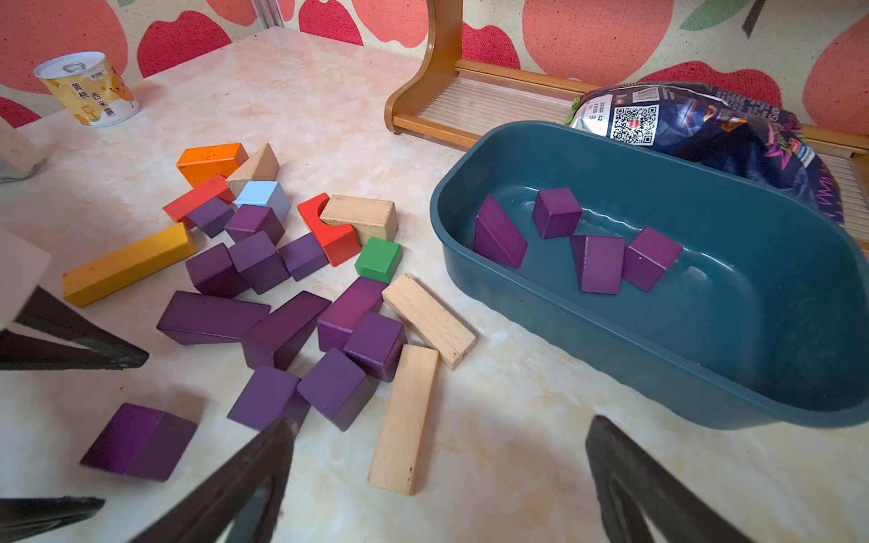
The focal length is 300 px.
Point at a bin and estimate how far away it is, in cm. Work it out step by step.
Pixel: (566, 343)
Opposite edges: (626, 385), (695, 164)
Apparent span = √((695 - 626)² + (385 - 164)²) = 232 px
Real span ≈ 16.4 cm
Distance = focal length × real span / apparent span = 300 × 16.4 / 232 = 21.2 cm
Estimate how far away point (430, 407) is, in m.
0.196
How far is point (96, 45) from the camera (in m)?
0.492
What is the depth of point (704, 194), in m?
0.232
